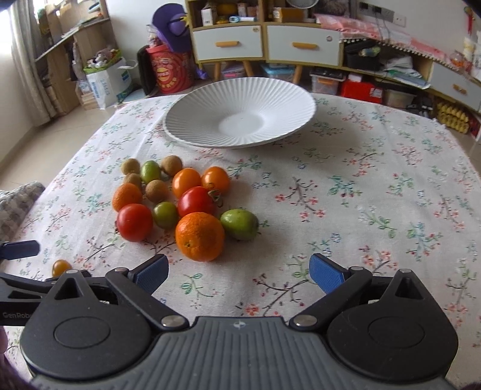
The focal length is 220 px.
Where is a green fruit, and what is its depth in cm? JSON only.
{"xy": [240, 224], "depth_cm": 18.4}
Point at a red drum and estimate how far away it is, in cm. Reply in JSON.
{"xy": [167, 70], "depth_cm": 112.9}
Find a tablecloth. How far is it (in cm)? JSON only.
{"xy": [361, 186], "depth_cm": 22.5}
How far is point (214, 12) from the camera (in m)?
0.835
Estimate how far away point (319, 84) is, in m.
1.016
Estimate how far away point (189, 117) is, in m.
0.305
